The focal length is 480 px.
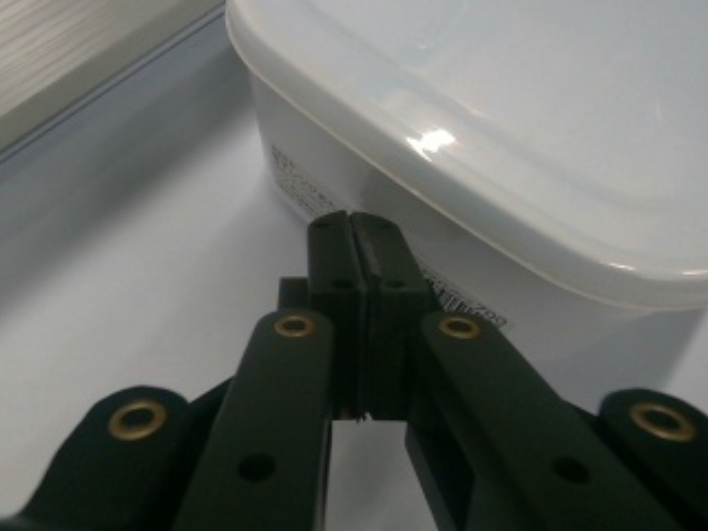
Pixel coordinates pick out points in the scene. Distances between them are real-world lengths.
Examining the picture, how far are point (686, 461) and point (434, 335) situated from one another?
3.4 cm

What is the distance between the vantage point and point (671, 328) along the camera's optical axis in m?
0.140

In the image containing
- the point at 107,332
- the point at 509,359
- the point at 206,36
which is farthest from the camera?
the point at 206,36

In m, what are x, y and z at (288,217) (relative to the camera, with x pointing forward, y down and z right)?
(0.144, -0.014, -0.020)

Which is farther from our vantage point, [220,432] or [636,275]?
[636,275]

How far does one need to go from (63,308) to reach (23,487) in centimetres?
4.5

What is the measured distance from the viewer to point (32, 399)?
0.114m

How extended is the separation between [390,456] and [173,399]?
0.230 ft

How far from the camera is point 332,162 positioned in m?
0.104

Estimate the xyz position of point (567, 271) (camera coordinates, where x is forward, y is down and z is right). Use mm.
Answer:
(79, 1, 34)

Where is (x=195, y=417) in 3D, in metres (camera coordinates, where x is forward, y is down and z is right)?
(0.064, 0.021, -0.022)

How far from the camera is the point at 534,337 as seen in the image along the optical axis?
107 mm

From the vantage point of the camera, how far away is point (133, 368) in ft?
0.394

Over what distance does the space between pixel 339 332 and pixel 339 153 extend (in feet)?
0.124

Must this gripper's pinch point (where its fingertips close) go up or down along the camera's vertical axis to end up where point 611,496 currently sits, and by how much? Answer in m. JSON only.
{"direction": "down", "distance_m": 0.017}

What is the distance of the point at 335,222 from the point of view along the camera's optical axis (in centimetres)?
11.6

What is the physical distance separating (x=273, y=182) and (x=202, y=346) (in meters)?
0.055

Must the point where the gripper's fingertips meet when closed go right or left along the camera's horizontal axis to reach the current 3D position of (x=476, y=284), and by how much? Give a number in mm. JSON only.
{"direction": "right", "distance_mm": 24}

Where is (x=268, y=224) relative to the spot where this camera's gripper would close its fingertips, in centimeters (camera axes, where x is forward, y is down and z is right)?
(2.9, -1.9, -2.7)

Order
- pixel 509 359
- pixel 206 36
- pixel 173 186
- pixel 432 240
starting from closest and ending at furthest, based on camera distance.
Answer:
pixel 509 359 → pixel 432 240 → pixel 173 186 → pixel 206 36

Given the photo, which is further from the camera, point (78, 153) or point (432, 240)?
point (78, 153)

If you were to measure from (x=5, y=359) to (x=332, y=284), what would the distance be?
0.095 metres

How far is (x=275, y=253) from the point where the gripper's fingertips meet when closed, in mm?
36

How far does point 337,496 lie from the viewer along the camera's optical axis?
11.2 centimetres

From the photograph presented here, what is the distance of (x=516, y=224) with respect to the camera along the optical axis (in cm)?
8.0

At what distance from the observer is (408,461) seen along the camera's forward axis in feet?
0.386

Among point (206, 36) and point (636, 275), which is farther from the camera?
point (206, 36)
